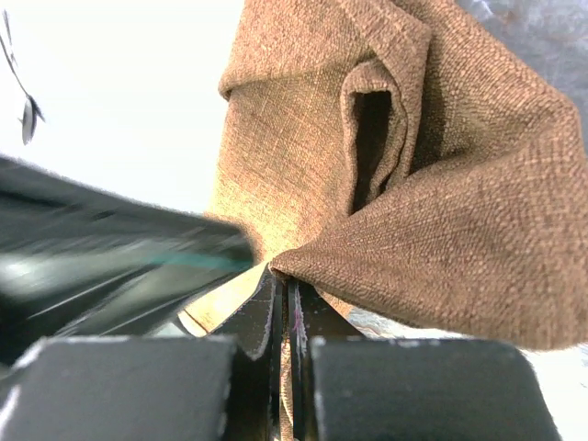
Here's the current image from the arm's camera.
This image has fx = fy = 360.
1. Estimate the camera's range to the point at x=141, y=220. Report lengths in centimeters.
~11.1 centimeters
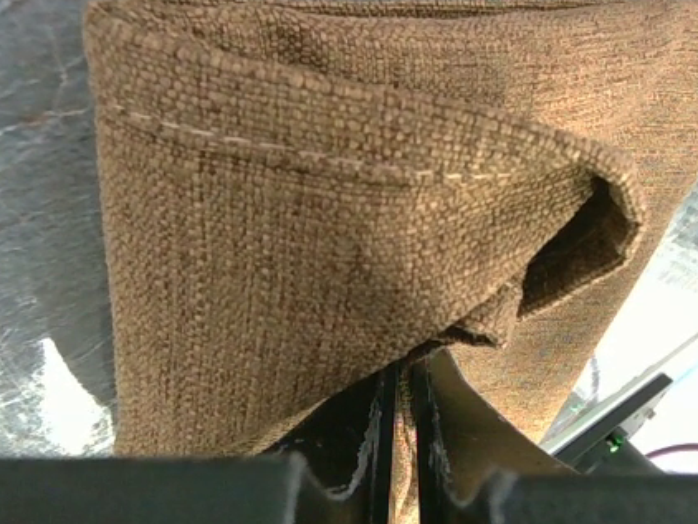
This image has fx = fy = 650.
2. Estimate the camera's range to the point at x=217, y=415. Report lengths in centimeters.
~11.0 centimeters
